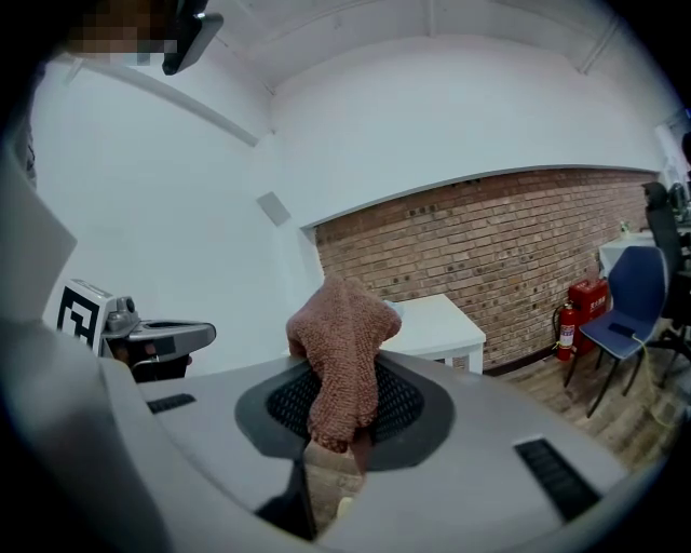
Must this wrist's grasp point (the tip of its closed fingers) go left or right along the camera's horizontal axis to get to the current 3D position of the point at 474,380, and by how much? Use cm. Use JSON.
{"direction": "right", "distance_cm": 6.7}

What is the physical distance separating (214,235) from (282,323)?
66.1 centimetres

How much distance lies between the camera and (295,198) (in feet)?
3.754

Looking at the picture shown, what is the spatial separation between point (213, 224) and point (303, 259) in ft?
1.988

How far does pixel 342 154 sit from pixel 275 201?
1.873 ft

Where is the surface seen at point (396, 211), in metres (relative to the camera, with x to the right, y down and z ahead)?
(0.356, -0.426, 1.062)

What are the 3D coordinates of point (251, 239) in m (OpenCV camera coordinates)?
(-0.589, -0.209, 0.927)

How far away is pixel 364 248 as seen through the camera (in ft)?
3.785

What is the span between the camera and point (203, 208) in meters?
0.651

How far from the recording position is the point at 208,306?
60.5 cm

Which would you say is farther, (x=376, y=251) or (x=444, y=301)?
(x=376, y=251)

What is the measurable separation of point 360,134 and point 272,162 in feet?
2.167

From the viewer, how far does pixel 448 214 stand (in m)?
0.948

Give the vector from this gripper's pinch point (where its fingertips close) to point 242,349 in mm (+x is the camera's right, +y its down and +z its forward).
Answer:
(-512, 334, 592)

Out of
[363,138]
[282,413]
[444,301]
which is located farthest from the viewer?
[363,138]

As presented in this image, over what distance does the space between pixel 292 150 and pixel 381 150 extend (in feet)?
2.439

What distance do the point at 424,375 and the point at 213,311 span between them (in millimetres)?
855

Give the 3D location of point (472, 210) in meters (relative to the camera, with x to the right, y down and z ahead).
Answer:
(0.849, -0.418, 0.891)

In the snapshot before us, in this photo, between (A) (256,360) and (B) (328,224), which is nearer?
(A) (256,360)

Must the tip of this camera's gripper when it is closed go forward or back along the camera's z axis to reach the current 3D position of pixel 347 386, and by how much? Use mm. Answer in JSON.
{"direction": "back", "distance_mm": 33}

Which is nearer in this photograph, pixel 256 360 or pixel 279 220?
pixel 256 360

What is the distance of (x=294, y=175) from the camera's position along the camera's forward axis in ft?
3.732

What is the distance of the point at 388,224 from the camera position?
1087 millimetres

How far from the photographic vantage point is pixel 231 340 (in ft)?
2.173

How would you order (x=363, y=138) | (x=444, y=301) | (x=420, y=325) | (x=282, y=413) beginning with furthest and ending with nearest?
(x=363, y=138)
(x=444, y=301)
(x=420, y=325)
(x=282, y=413)

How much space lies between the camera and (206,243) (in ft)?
2.137

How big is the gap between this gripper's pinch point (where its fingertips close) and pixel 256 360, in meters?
0.899
